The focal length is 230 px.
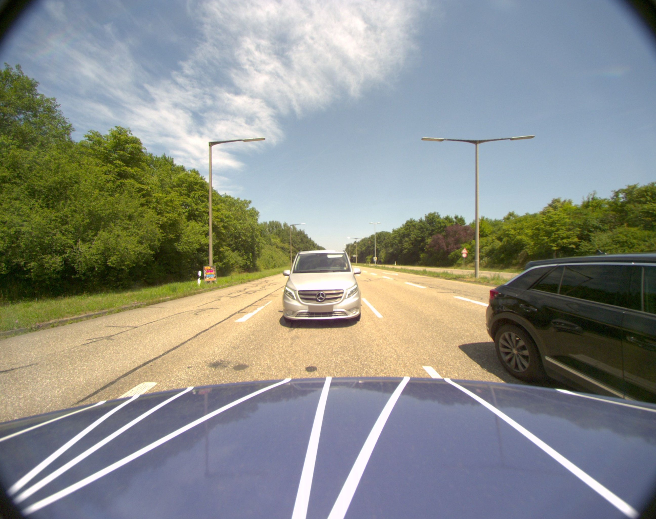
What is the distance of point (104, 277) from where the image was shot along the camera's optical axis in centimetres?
1332

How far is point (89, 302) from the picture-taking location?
8.96 m

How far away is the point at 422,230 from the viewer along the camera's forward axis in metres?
57.4

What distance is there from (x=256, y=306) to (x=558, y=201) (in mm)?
51700

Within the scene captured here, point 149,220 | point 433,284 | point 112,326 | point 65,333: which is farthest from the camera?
point 433,284

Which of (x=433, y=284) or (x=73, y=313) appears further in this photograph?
(x=433, y=284)

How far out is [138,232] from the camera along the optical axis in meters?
12.0

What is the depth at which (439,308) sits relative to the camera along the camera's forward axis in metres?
7.55

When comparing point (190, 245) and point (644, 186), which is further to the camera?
point (644, 186)

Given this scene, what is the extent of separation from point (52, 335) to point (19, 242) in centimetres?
572

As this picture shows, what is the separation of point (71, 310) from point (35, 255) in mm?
3233

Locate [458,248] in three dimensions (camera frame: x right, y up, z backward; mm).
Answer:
(24330, 2474, -43415)

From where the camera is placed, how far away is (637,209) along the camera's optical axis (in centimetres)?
2066

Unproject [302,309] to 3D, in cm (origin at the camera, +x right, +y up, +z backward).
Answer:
(-57, -101, -498)

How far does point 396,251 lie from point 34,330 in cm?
7380

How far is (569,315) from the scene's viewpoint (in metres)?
2.29

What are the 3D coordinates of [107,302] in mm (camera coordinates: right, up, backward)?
(-8222, -1494, -8530)

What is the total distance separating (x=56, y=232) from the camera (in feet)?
28.8

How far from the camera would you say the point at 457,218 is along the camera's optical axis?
47376 millimetres

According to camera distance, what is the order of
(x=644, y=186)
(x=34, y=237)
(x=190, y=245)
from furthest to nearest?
(x=644, y=186)
(x=190, y=245)
(x=34, y=237)

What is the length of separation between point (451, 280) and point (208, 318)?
49.4 feet

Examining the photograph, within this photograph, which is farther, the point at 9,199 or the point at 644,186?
the point at 644,186

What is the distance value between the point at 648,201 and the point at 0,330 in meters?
39.8
